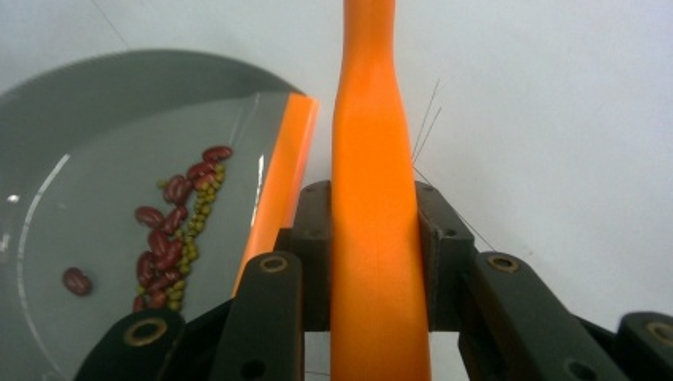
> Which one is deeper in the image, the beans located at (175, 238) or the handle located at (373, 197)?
Probably the beans.
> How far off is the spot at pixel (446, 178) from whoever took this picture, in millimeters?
176 mm, roughly.
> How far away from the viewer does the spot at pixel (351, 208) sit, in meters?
Maybe 0.088 m.
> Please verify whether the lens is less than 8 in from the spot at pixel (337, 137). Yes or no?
yes
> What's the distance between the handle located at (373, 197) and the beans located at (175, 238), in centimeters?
Close to 11.7 cm.
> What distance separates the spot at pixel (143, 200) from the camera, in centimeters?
17.8 cm.
